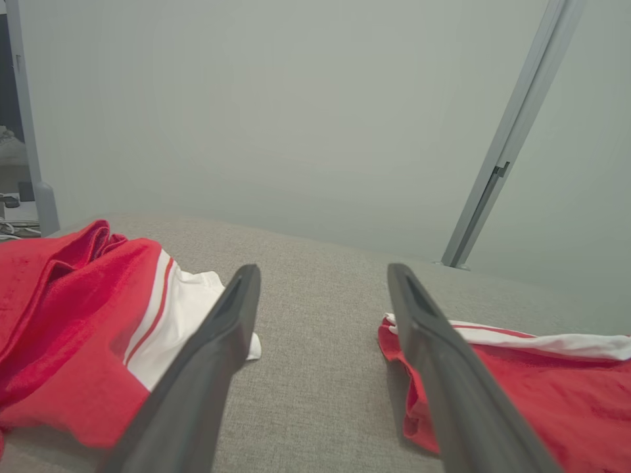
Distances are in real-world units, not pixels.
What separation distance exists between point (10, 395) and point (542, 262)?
93.7cm

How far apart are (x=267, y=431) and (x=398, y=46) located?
629 millimetres

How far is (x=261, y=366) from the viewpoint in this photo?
9.32 inches

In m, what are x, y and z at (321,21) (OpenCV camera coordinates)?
(0.011, -0.385, 0.564)

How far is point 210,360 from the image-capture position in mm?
71

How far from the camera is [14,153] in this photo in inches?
55.28

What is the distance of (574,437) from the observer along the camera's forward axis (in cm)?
19.5

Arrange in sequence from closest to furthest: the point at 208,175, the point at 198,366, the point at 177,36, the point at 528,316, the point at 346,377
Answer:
the point at 198,366, the point at 346,377, the point at 528,316, the point at 177,36, the point at 208,175

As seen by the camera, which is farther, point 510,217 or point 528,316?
point 510,217

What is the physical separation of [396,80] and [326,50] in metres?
0.142

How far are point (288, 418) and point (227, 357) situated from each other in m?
0.156

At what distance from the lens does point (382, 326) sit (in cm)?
27.8

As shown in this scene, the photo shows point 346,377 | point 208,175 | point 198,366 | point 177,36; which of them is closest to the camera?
point 198,366

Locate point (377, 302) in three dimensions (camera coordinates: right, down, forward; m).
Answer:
(0.064, 0.068, 0.332)

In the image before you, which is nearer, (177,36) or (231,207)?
(177,36)

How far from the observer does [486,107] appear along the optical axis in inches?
24.24

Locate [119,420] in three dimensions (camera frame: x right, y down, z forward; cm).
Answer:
(-8.9, 8.4, 14.9)

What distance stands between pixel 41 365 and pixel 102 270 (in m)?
0.057

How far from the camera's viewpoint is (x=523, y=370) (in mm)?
257

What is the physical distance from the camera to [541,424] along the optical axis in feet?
0.653

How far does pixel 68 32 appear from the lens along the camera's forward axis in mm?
589

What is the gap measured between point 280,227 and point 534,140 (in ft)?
1.885

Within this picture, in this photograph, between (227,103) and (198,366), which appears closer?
(198,366)
